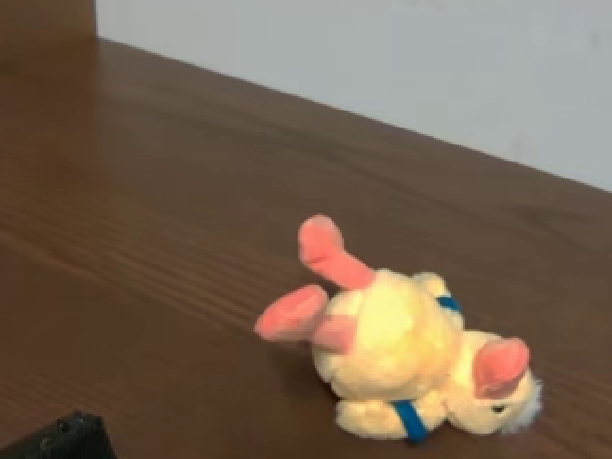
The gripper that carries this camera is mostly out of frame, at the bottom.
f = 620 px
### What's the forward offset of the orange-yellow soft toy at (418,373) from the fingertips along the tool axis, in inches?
6.0 inches

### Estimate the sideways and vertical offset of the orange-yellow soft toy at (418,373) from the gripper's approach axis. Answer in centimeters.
1.2 centimeters right, 10.8 centimeters down

